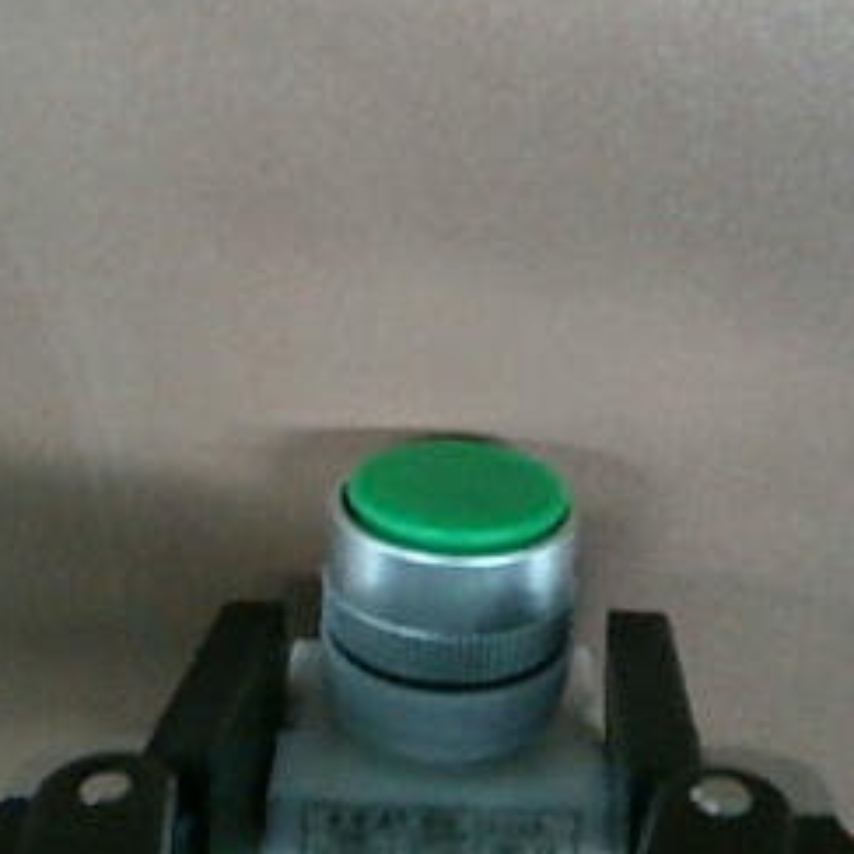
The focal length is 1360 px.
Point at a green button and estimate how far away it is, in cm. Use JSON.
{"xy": [428, 495], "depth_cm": 14.6}
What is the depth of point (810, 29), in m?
0.153
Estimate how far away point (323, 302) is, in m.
0.155
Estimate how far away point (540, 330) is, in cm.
15.9
